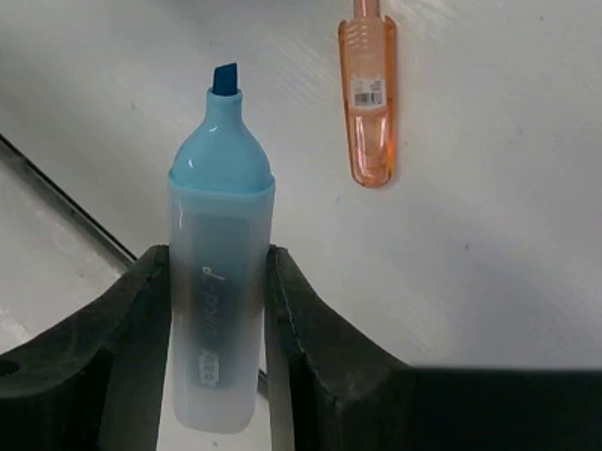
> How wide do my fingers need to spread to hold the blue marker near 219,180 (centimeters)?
2.3
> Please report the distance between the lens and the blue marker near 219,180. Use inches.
5.2
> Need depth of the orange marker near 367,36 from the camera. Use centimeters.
28.4
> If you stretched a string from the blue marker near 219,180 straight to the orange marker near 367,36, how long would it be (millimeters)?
180
